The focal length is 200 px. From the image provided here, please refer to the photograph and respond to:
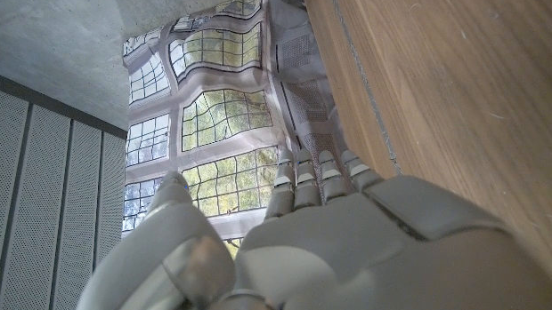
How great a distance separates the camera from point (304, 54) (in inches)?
29.66

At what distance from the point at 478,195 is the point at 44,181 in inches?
68.67

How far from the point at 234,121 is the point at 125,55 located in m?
0.73

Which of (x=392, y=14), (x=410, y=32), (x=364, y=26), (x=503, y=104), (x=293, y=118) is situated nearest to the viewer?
(x=503, y=104)

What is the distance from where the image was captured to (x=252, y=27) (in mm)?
784

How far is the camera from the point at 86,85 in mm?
1171

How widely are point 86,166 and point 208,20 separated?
126.9 cm

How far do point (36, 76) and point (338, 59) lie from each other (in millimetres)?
1566

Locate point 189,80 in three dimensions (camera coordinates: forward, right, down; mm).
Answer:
(719, -316, -248)

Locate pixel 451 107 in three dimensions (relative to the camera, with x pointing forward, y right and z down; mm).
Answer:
(192, 165, -41)

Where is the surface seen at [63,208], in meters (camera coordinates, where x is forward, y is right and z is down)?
(1.138, -1.262, 0.292)

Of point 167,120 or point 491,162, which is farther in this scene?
point 167,120

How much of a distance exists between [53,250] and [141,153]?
0.91 m

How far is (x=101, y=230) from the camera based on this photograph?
4.267ft

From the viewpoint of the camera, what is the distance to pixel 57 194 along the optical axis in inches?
44.33

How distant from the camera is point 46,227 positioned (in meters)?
1.05

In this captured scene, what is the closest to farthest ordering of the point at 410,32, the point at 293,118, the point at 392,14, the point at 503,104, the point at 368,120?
the point at 503,104 < the point at 410,32 < the point at 392,14 < the point at 368,120 < the point at 293,118

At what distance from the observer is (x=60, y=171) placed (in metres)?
1.17

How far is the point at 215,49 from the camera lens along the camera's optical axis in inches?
29.05

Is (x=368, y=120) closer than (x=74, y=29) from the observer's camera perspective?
Yes

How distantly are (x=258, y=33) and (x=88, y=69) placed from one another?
3.344 ft

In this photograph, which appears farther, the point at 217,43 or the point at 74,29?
the point at 74,29

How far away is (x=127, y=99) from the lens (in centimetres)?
134.4
